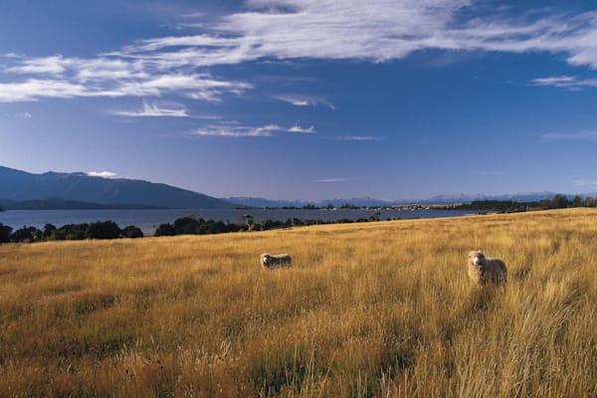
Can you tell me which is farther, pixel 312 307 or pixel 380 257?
pixel 380 257

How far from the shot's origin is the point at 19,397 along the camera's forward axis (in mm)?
2793

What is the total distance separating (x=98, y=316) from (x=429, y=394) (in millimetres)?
5378

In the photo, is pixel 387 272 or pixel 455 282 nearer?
pixel 455 282

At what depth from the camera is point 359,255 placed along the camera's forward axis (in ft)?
38.1

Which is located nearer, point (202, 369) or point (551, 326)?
point (202, 369)

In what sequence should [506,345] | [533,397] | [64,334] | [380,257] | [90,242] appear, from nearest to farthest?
[533,397] < [506,345] < [64,334] < [380,257] < [90,242]

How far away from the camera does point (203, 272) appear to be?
9539mm

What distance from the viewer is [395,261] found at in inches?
382

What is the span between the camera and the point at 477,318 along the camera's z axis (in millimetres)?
4402

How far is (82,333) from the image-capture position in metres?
4.54

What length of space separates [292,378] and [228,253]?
1179 centimetres

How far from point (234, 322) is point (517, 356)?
3.70 m

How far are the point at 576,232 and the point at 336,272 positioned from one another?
15555mm

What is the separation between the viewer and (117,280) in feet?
27.9

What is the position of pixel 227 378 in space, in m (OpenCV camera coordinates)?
(-0.68, 1.73, 2.88)

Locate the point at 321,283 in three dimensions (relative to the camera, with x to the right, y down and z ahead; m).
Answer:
(0.57, 2.05, 7.31)

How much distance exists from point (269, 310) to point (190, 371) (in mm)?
2347

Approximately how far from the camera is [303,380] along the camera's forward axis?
9.12ft

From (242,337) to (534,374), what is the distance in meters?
3.26

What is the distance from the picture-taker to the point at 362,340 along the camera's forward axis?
3613 mm

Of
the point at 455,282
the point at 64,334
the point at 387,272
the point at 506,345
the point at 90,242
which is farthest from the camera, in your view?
the point at 90,242

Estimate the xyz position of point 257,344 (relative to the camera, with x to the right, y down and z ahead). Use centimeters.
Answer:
(-50, 177, 363)
